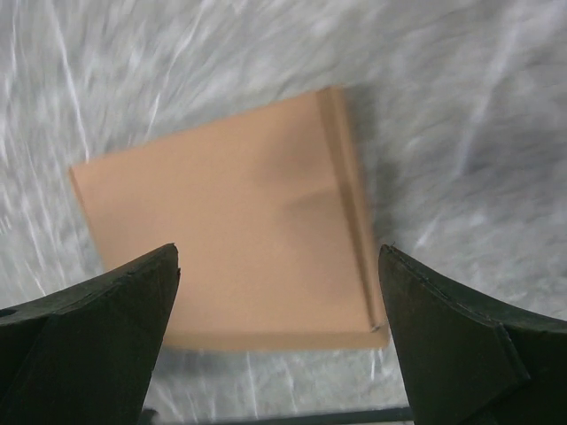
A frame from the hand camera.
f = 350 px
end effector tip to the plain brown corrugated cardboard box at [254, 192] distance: 2in.
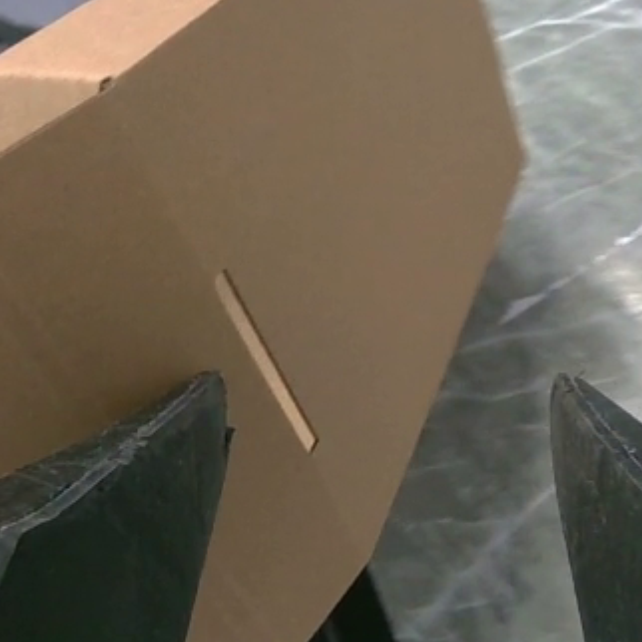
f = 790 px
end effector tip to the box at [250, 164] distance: 2in.
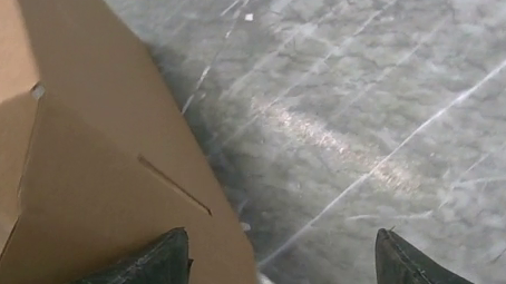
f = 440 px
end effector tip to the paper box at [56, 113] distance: 3in.
